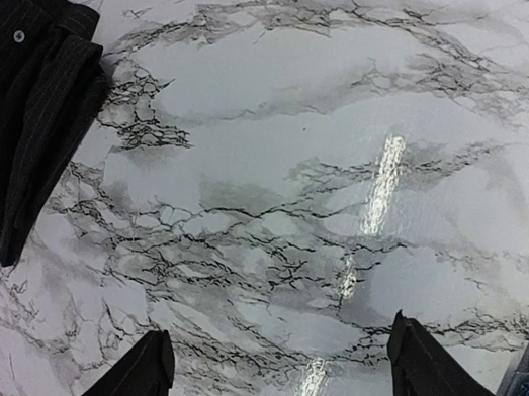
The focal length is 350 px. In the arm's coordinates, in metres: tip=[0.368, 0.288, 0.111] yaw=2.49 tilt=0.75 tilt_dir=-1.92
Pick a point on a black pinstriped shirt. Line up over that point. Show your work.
Black pinstriped shirt: at (15, 95)
Going straight down, the gripper lands at: (320, 307)
Error right in the picture ≈ -0.243 m
Error up in the picture ≈ 0.157 m
Picture right, in the arm's axes = (cos(yaw), sin(yaw)) = (cos(2.49), sin(2.49)) = (-0.795, 0.606)
Picture up, in the arm's axes = (-sin(yaw), cos(yaw)) = (-0.606, -0.795)
Move = error right × picture right + error up × picture up = -0.243 × (-0.795, 0.606) + 0.157 × (-0.606, -0.795) = (0.098, -0.272) m
New position = tip + move = (0.368, 0.288) + (0.098, -0.272) = (0.466, 0.016) m
Distance to move = √(0.098² + (-0.272)²) = 0.289 m
Lined up already (within 0.02 m)? 0.289 ≥ 0.02, so no
